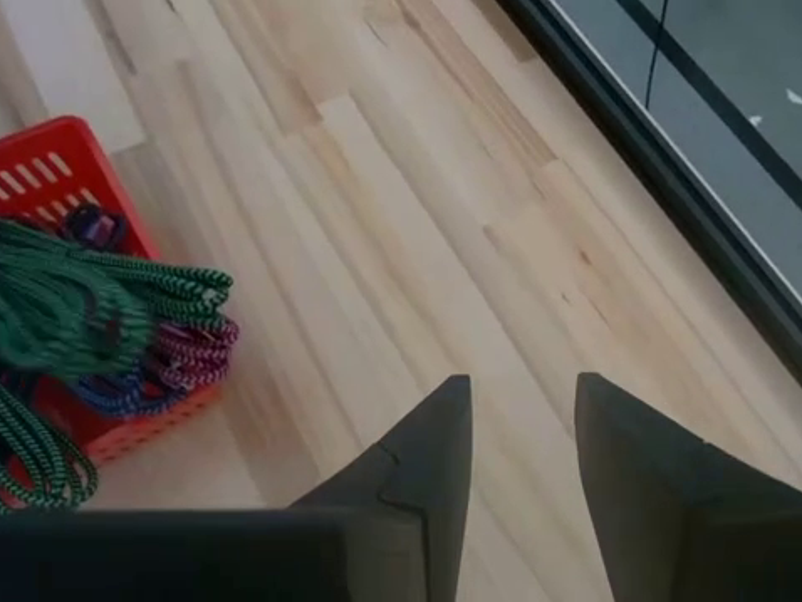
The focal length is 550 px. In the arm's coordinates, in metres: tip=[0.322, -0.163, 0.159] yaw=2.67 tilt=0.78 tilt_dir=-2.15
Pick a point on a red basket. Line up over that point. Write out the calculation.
Red basket: at (39, 173)
Going straight down, the gripper lands at: (461, 482)
Error right in the picture: about -0.207 m
Error up in the picture: about 0.133 m
Picture right, in the arm's axes = (cos(yaw), sin(yaw)) = (cos(2.67), sin(2.67)) = (-0.891, 0.454)
Picture up, in the arm's axes = (-sin(yaw), cos(yaw)) = (-0.454, -0.891)
Move = error right * picture right + error up * picture up = -0.207 * (-0.891, 0.454) + 0.133 * (-0.454, -0.891) = (0.124, -0.212) m
Target = tip + move = (0.322, -0.163) + (0.124, -0.212) = (0.446, -0.375) m
Distance to move = sqrt(0.124^2 + (-0.212)^2) = 0.246 m
Lined up already (within 0.02 m)? 0.246 >= 0.02, so no
